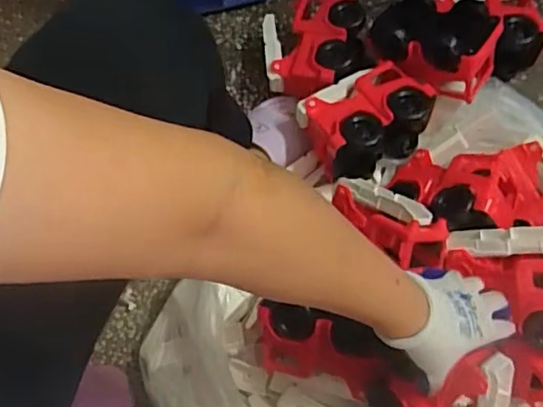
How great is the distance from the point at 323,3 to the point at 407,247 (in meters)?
0.407

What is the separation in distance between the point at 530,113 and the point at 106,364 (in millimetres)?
625

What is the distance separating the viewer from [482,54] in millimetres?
661

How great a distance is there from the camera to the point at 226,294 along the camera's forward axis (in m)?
0.684

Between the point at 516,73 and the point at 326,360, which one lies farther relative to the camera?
the point at 516,73

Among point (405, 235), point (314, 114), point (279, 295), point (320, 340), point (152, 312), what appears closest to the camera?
point (279, 295)

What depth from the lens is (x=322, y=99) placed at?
28.03 inches

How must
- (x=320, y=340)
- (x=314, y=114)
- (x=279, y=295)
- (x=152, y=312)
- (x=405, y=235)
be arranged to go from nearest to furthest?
(x=279, y=295)
(x=405, y=235)
(x=320, y=340)
(x=314, y=114)
(x=152, y=312)

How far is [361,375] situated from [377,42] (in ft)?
1.356

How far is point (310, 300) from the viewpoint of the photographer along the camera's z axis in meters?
0.364

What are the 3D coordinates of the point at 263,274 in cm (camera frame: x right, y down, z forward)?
(-0.5, 4.0, 32.4)

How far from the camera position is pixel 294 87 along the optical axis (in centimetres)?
77.9

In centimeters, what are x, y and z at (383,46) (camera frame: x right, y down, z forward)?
(14.4, -20.1, 74.6)

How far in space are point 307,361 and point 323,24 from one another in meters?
0.435

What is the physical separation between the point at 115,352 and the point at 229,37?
1.566ft

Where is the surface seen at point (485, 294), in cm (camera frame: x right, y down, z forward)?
(19.5, 8.3, 51.8)

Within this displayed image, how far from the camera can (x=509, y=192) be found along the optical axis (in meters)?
0.654

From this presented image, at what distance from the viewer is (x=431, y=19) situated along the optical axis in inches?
28.26

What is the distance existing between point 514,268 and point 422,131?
25.5 centimetres

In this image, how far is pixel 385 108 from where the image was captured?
67.1cm

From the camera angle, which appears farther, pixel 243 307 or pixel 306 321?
pixel 243 307

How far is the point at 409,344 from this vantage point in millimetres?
427

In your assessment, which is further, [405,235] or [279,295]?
[405,235]
